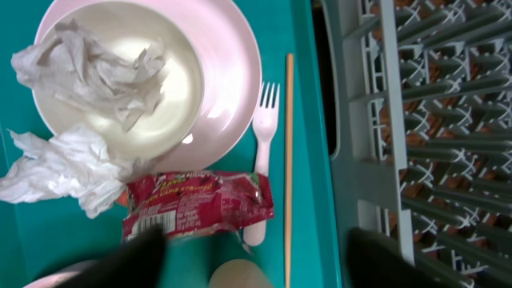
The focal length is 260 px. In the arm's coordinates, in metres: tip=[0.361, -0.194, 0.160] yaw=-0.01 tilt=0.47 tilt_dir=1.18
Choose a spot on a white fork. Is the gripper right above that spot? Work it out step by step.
White fork: at (266, 119)
Going straight down, the gripper lands at: (228, 184)
Offset right in the image ≈ 0.039 m
Offset up in the image ≈ 0.055 m
Image right, in the arm's axes = (cos(yaw), sin(yaw)) = (cos(-0.01), sin(-0.01)) = (1.000, -0.010)
Image up, in the arm's axes = (-sin(yaw), cos(yaw)) = (0.010, 1.000)
Move = offset right * image right + offset up * image up = 0.039 * (1.000, -0.010) + 0.055 * (0.010, 1.000) = (0.040, 0.055) m
New position = tip + move = (0.361, -0.194) + (0.040, 0.055) = (0.401, -0.139) m
Length of the move = sqrt(0.040^2 + 0.055^2) = 0.068 m
Lined up (within 0.02 m)? 0.068 >= 0.02, so no
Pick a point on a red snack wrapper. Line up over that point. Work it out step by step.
Red snack wrapper: at (203, 202)
Going straight down, the gripper lands at: (228, 184)
Offset right in the image ≈ -0.019 m
Offset up in the image ≈ -0.010 m
Image right, in the arm's axes = (cos(yaw), sin(yaw)) = (cos(-0.01), sin(-0.01)) = (1.000, -0.010)
Image up, in the arm's axes = (-sin(yaw), cos(yaw)) = (0.010, 1.000)
Move = offset right * image right + offset up * image up = -0.019 * (1.000, -0.010) + (-0.010) * (0.010, 1.000) = (-0.019, -0.010) m
New position = tip + move = (0.361, -0.194) + (-0.019, -0.010) = (0.342, -0.204) m
Length of the move = sqrt((-0.019)^2 + (-0.010)^2) = 0.021 m
Lined up before moving (within 0.02 m)? 0.021 >= 0.02, so no
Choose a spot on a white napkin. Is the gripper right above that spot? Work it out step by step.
White napkin: at (66, 67)
Going straight down, the gripper lands at: (228, 184)
Offset right in the image ≈ -0.108 m
Offset up in the image ≈ 0.081 m
Image right, in the arm's axes = (cos(yaw), sin(yaw)) = (cos(-0.01), sin(-0.01)) = (1.000, -0.010)
Image up, in the arm's axes = (-sin(yaw), cos(yaw)) = (0.010, 1.000)
Move = offset right * image right + offset up * image up = -0.108 * (1.000, -0.010) + 0.081 * (0.010, 1.000) = (-0.107, 0.082) m
New position = tip + move = (0.361, -0.194) + (-0.107, 0.082) = (0.254, -0.112) m
Length of the move = sqrt((-0.107)^2 + 0.082^2) = 0.135 m
Lined up (within 0.02 m)? 0.135 >= 0.02, so no
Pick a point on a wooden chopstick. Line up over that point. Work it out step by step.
Wooden chopstick: at (290, 55)
Going straight down, the gripper lands at: (228, 184)
Offset right in the image ≈ 0.064 m
Offset up in the image ≈ 0.120 m
Image right, in the arm's axes = (cos(yaw), sin(yaw)) = (cos(-0.01), sin(-0.01)) = (1.000, -0.010)
Image up, in the arm's axes = (-sin(yaw), cos(yaw)) = (0.010, 1.000)
Move = offset right * image right + offset up * image up = 0.064 * (1.000, -0.010) + 0.120 * (0.010, 1.000) = (0.065, 0.119) m
New position = tip + move = (0.361, -0.194) + (0.065, 0.119) = (0.426, -0.075) m
Length of the move = sqrt(0.065^2 + 0.119^2) = 0.136 m
Lined up before moving (within 0.02 m)? 0.136 >= 0.02, so no
